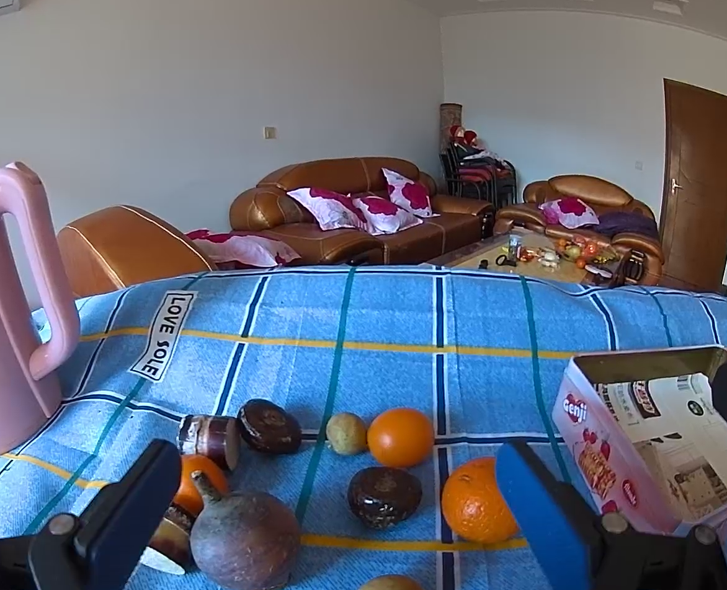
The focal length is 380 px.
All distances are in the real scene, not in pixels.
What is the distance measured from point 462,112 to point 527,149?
34.79 inches

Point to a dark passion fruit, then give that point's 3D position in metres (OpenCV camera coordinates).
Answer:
(383, 496), at (0.010, 0.094, 0.161)

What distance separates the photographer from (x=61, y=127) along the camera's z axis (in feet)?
4.603

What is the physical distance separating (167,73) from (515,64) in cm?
352.8

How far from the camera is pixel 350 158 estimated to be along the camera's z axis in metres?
2.892

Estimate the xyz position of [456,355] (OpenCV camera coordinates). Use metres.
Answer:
(0.071, 0.045, 0.282)

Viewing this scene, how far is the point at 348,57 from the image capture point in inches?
112.67

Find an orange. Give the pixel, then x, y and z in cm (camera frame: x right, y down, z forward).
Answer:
[476,502], at (5.3, 9.2, 14.8)

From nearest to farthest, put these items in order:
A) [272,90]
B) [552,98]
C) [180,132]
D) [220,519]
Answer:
1. [220,519]
2. [180,132]
3. [272,90]
4. [552,98]

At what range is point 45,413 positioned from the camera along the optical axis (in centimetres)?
22.4

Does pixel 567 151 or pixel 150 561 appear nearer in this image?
pixel 150 561

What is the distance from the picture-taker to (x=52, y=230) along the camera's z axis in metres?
0.204

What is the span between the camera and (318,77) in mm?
2691

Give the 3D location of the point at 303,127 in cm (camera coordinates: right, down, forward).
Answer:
(-44.1, -130.0, 269.7)

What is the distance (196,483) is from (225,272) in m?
0.260

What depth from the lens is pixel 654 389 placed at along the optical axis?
24.2cm

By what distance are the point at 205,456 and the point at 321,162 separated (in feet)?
9.018

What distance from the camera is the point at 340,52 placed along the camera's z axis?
2.783 m

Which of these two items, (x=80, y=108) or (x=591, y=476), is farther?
(x=80, y=108)
